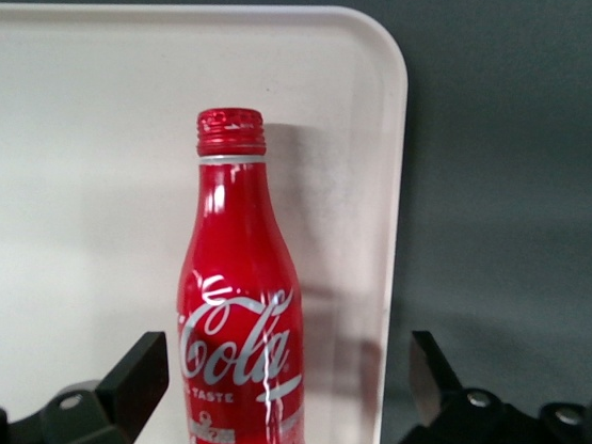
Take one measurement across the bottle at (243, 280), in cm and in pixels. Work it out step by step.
True span ≈ 4.6 cm
Opposite edges: (180, 282), (297, 279)
Apparent span = √((297 - 180)² + (282 - 279)²) = 117 px
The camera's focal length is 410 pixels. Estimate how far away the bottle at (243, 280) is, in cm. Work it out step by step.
Depth = focal length × true span / apparent span = 410 × 4.6 / 117 = 16.1 cm
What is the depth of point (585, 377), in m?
0.190
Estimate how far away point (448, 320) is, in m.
0.197
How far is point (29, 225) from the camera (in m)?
0.222
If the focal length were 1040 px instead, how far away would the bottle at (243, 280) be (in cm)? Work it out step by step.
Depth = focal length × true span / apparent span = 1040 × 4.6 / 117 = 40.9 cm
